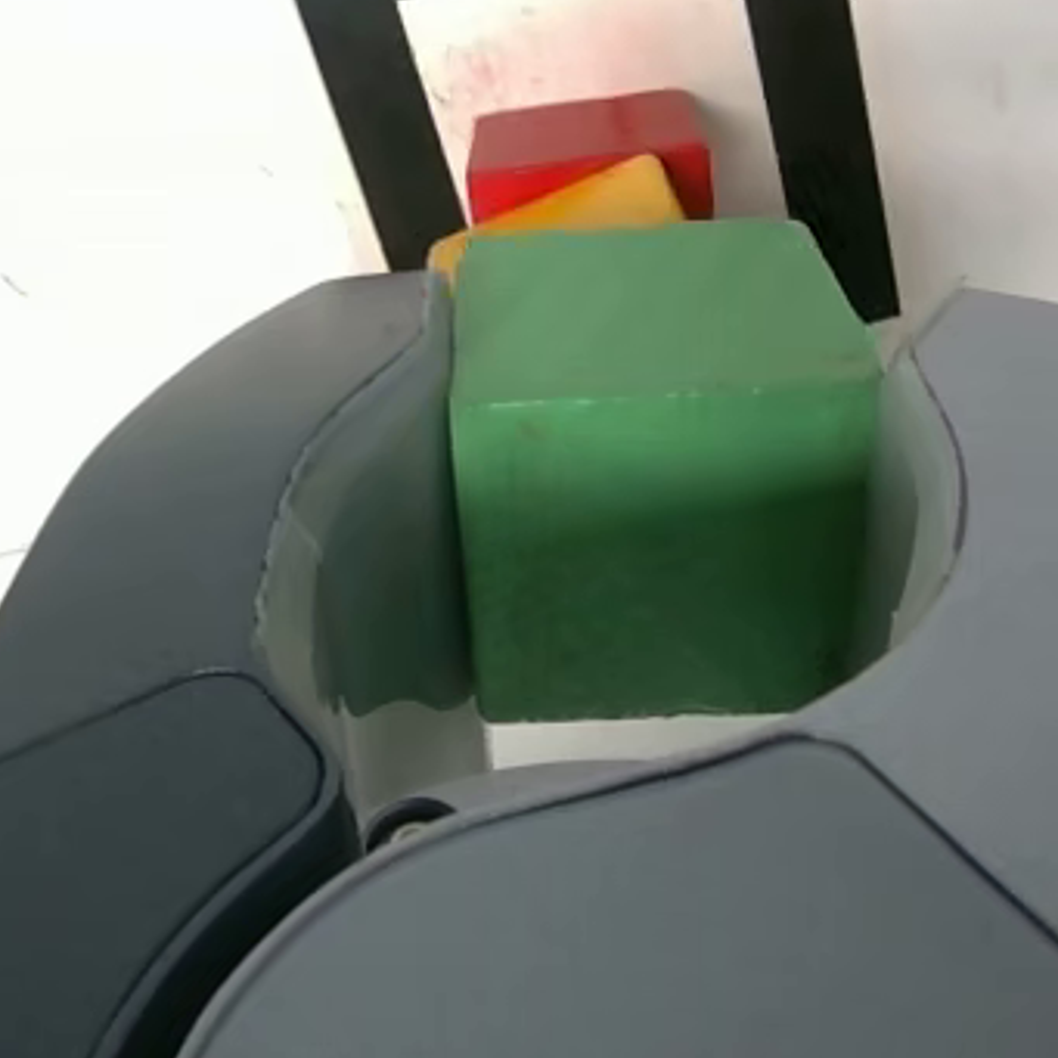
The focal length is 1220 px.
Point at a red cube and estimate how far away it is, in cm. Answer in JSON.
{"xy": [532, 150], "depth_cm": 20.5}
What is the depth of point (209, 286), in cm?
25.2
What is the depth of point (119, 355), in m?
0.260
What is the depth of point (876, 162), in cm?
23.3
